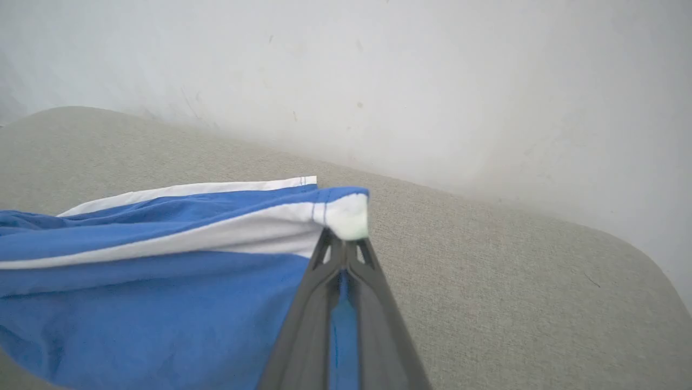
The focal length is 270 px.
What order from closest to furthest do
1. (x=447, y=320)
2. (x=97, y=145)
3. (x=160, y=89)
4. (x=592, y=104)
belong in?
(x=447, y=320) → (x=592, y=104) → (x=97, y=145) → (x=160, y=89)

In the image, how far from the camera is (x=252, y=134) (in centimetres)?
57.5

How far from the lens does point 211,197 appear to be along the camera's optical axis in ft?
0.996

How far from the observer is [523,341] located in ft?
0.719

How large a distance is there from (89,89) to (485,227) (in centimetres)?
97.2

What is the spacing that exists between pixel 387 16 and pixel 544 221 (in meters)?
0.335

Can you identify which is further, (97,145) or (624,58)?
(97,145)

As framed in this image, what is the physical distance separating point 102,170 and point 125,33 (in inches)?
14.01

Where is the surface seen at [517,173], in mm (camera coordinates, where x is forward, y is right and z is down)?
(423, 278, -32)

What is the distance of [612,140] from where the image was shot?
34.2 cm

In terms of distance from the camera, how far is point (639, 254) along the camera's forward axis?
1.080 ft

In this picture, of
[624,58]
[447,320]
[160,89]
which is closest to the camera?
[447,320]

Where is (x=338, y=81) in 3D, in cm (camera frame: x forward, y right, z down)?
(42.7, -1.0, -18.0)

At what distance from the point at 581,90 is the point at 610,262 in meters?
0.211

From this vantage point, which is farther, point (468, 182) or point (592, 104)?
point (468, 182)

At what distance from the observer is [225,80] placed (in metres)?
0.505

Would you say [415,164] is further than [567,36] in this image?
Yes

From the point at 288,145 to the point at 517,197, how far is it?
1.436 ft

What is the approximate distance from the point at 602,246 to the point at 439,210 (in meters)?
0.210

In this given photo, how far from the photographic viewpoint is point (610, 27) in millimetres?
270

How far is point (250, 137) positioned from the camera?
1.912 ft

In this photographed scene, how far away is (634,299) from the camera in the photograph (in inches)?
10.38

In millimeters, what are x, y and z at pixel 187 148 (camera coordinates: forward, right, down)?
(402, -237, -68)
